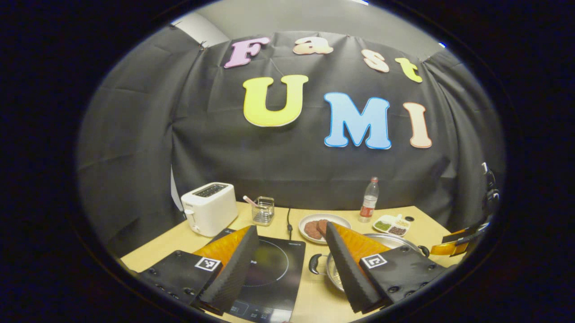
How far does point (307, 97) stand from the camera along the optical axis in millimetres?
654

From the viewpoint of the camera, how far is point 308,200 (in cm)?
73.2

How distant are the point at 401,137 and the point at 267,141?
75.2 cm

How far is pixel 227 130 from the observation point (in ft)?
2.31

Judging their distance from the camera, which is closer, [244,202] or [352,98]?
[352,98]

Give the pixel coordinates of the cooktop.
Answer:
(269, 273)

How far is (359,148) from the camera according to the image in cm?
66.5

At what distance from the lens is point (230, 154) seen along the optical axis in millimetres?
726

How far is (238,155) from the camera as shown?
28.54 inches

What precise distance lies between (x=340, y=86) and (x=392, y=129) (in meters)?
0.40

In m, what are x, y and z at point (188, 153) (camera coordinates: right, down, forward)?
(-0.619, -0.079, 0.738)

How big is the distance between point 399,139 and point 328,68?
1.990 feet

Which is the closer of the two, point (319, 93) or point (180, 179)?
point (319, 93)

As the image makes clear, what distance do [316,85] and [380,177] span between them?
659 mm

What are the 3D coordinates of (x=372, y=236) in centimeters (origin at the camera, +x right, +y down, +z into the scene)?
(27.5, 26.6, 35.2)

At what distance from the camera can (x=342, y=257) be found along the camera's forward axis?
0.08 meters

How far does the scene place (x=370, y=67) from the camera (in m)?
0.58
